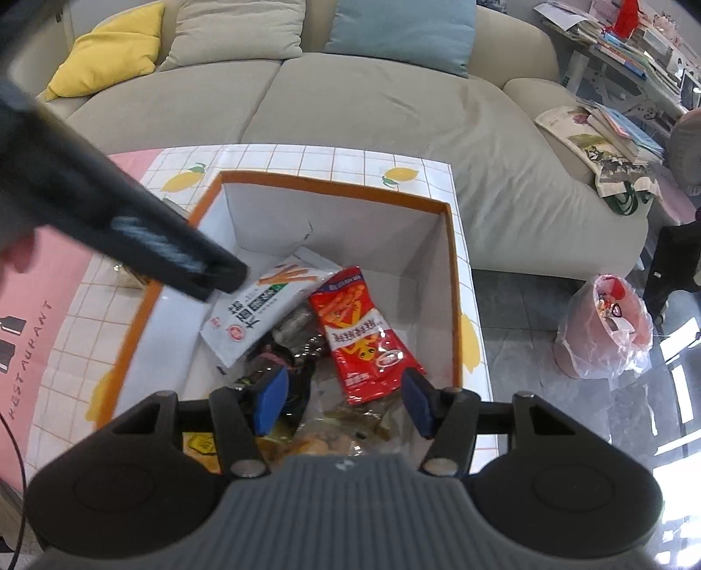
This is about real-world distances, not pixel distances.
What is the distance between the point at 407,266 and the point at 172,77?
2.739 feet

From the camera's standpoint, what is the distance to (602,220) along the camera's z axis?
1.881ft

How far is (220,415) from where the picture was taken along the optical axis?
7.6 centimetres

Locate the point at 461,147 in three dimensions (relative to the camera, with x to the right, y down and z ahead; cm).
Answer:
(21.8, -27.9, 54.8)

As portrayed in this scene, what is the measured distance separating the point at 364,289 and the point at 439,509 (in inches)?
10.20

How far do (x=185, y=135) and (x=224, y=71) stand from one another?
0.318m

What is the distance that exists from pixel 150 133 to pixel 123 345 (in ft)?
1.835

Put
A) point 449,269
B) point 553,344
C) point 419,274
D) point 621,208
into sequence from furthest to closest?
point 553,344, point 621,208, point 419,274, point 449,269

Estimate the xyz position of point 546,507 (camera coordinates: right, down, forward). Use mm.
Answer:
(34, 36, 40)

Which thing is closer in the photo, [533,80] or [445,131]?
[445,131]

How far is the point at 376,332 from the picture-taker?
0.264 metres

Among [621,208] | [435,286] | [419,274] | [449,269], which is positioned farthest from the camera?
[621,208]

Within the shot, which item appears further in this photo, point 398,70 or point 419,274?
point 398,70

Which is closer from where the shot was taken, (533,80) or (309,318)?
(309,318)

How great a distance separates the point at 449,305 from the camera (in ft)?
0.748

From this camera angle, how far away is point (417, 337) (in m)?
0.308

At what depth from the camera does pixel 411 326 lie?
0.325 meters

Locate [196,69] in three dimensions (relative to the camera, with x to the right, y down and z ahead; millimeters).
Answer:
(-409, -620, 678)

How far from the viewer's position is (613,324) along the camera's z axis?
1.932 feet

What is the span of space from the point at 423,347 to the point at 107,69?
1189 millimetres

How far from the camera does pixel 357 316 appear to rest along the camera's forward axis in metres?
0.279

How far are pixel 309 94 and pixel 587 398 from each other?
1055 millimetres

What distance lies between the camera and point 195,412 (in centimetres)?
8.1
